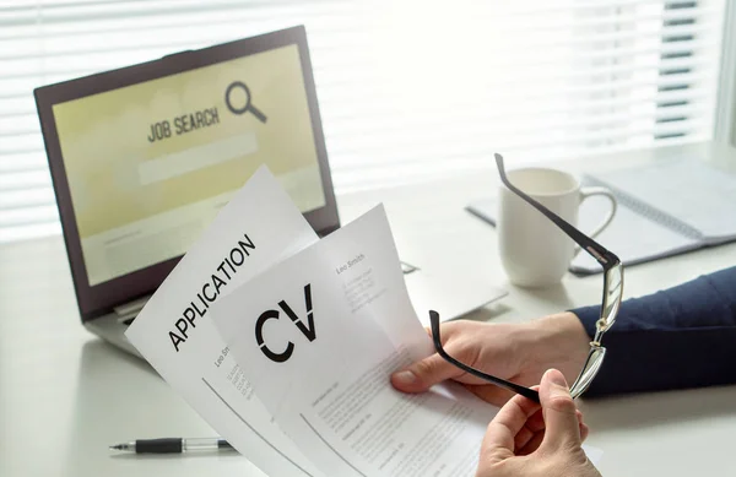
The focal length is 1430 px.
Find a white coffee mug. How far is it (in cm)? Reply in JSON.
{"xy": [535, 231], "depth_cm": 136.7}
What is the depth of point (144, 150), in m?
1.34
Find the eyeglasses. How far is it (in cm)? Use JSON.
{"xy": [601, 323], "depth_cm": 117.2}
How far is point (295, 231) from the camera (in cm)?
113.6
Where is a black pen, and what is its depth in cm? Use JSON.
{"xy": [173, 445], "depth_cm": 116.1}
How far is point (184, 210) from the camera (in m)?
1.38
